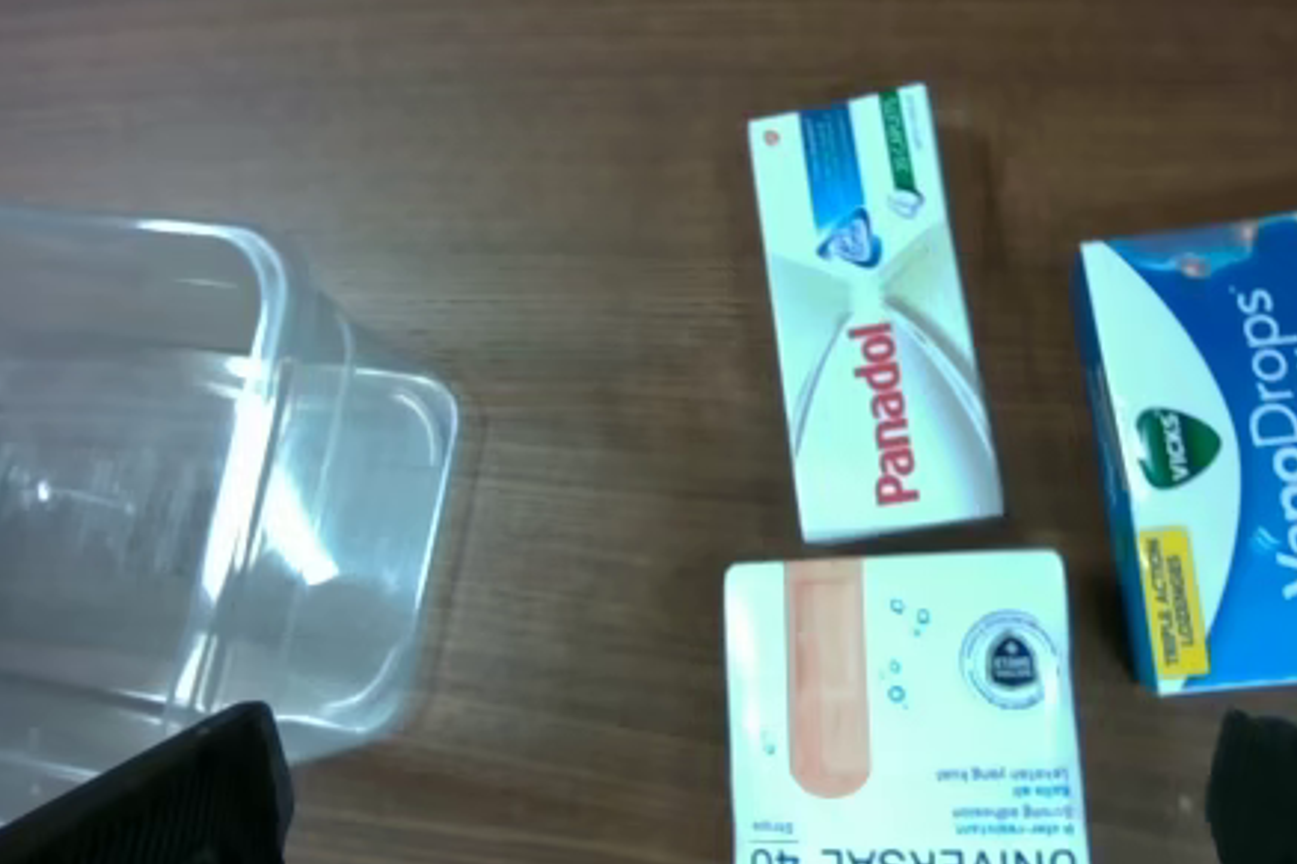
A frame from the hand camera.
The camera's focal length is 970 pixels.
Q: How much distance separates the camera from the container @ (167, 568)?
A: about 30.1 cm
Q: I need the width of the white box @ (891, 440).
A: about 5.1 cm
Q: What's the overall length of the white box @ (891, 440)?
A: about 12.0 cm
Q: Estimate the distance from the camera to the white box @ (891, 440).
A: about 24.9 cm
